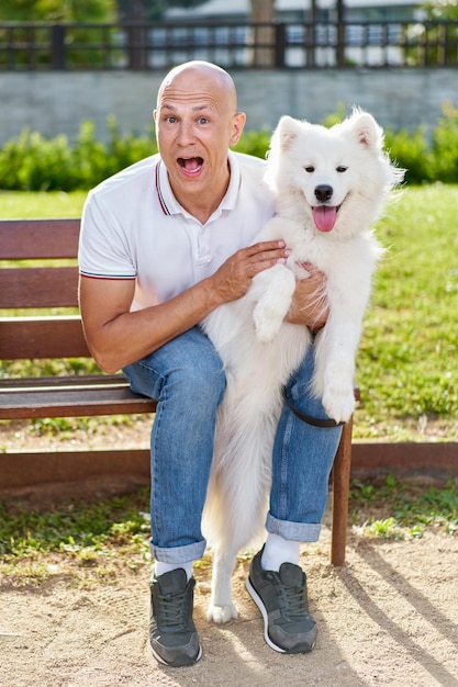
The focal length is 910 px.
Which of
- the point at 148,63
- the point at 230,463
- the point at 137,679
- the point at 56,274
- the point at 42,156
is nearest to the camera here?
the point at 137,679

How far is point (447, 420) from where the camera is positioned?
4.34 metres

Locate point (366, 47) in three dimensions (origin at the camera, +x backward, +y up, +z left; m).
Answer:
(-16.88, 5.48, -2.54)

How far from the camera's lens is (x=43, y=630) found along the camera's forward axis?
282 centimetres

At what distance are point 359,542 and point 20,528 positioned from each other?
52.2 inches

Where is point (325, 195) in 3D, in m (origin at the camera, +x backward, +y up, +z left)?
(-2.87, 0.46, -0.30)

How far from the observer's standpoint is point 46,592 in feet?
10.1

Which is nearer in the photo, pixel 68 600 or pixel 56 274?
pixel 68 600

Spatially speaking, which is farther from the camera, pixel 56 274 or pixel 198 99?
pixel 56 274

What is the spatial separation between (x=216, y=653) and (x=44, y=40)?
65.8ft

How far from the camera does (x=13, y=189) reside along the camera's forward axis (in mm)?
12516

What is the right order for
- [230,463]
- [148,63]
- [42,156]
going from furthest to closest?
[148,63]
[42,156]
[230,463]

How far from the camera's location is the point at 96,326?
2.93m

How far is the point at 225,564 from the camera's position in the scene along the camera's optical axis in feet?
9.64

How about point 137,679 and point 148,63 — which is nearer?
point 137,679

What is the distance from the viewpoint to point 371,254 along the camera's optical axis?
3080 mm

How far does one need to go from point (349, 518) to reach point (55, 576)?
1183 millimetres

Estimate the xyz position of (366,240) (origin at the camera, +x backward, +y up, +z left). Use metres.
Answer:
(-3.09, 0.35, -0.47)

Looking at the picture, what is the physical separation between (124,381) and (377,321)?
2188 millimetres

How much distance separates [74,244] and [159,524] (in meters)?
1.36

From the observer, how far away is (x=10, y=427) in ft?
14.6

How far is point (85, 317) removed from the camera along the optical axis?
2951mm

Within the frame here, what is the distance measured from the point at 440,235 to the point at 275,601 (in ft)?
14.8
